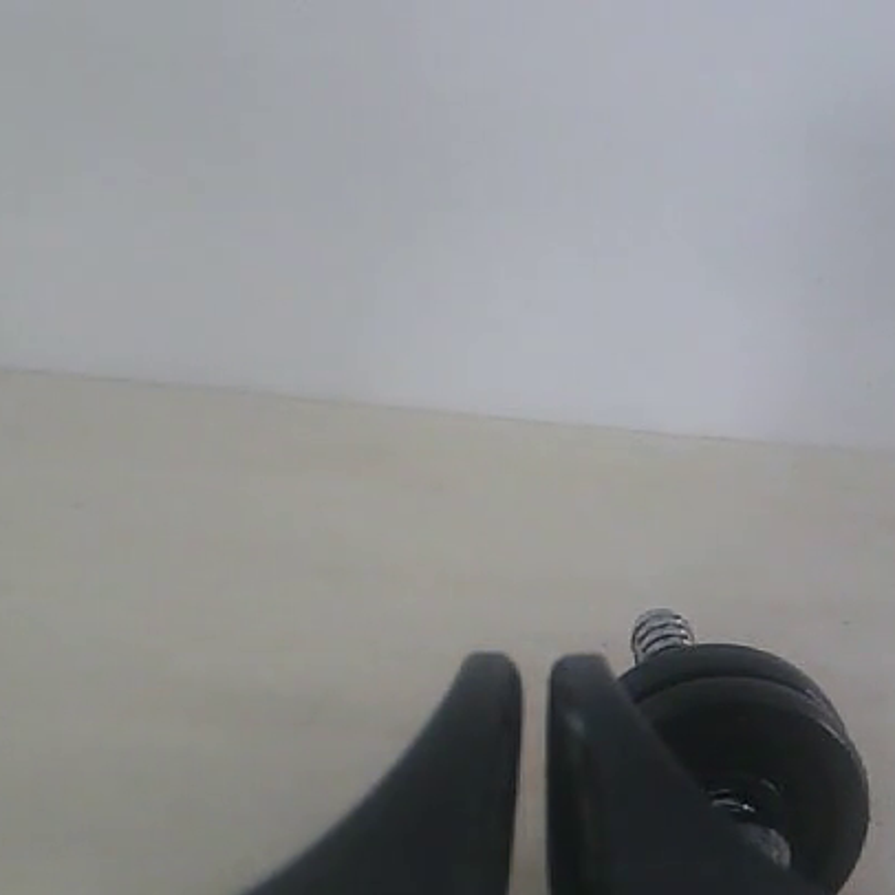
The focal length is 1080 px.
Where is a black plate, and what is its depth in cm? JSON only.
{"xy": [728, 658], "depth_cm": 29.9}
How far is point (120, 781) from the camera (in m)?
0.366
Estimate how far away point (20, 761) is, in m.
0.372
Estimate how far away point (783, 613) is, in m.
0.484
